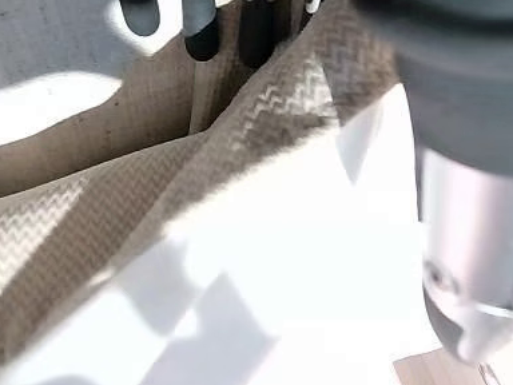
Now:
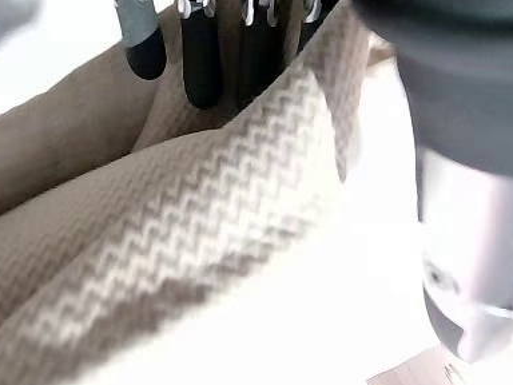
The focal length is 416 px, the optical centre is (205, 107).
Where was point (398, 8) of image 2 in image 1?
on the gripper
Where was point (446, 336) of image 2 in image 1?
on the gripper
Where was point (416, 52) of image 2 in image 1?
on the gripper
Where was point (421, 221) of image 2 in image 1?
on the gripper
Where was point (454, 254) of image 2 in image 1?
on the gripper
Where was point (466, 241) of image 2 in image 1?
on the gripper
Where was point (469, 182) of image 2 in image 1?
on the gripper
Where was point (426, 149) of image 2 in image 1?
on the gripper
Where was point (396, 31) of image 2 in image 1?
on the gripper
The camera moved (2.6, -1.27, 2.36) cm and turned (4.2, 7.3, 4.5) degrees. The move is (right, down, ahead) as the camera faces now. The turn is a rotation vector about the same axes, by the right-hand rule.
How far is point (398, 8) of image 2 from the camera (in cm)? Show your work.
Match in image 1: it moves with the camera, so can't triangulate
Estimated depth: about 6.4 cm
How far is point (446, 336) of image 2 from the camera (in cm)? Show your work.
Match in image 1: it moves with the camera, so can't triangulate
Estimated depth: about 10.3 cm
